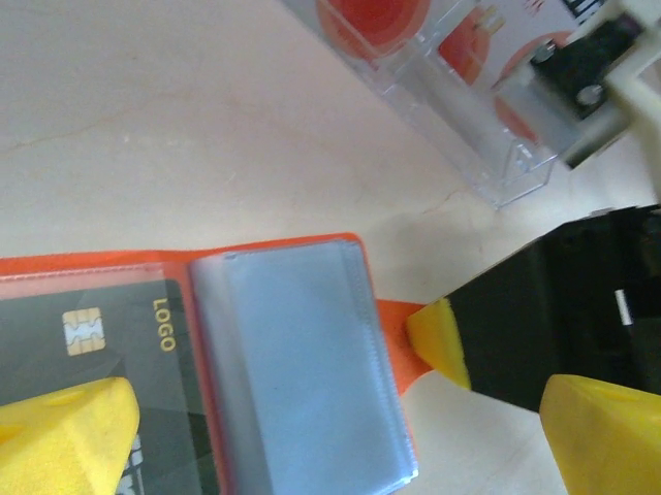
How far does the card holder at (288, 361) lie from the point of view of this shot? 0.138 metres.
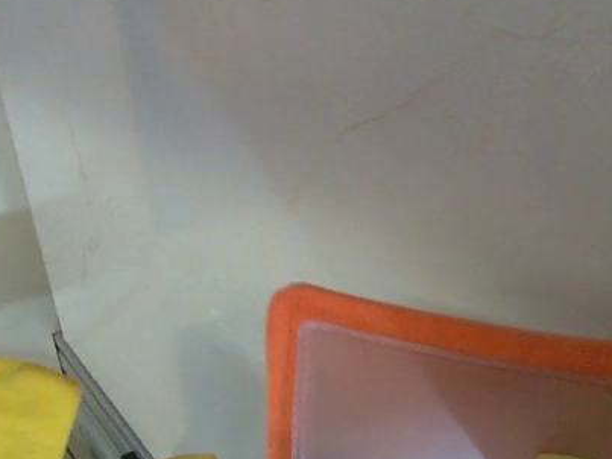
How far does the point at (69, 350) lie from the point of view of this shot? 0.602 metres.
